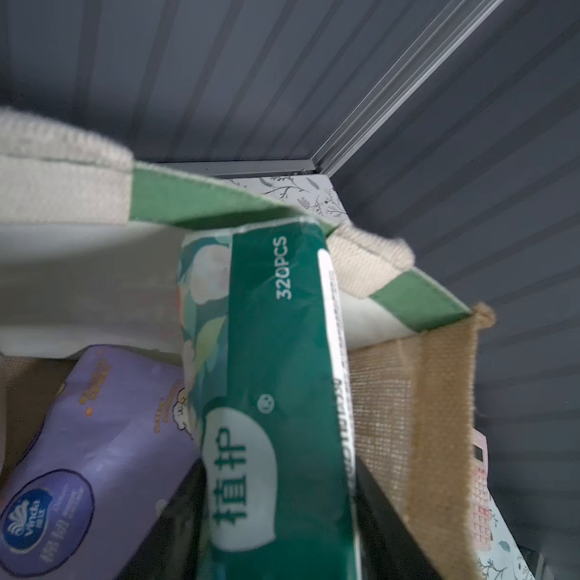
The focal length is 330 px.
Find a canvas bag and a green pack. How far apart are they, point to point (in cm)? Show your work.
Canvas bag: pixel (13, 214), depth: about 9.0 cm
Green pack: pixel (264, 353), depth: about 8.7 cm
Difference in the image plane: about 7.8 cm
Depth difference = 9.0 - 8.7 = 0.3 cm
Total distance = sqrt(difference in the image plane^2 + depth difference^2) = sqrt(7.8^2 + 0.3^2) = 7.8 cm
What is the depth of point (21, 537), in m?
0.160
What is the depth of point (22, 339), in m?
0.204
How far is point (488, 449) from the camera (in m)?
0.551
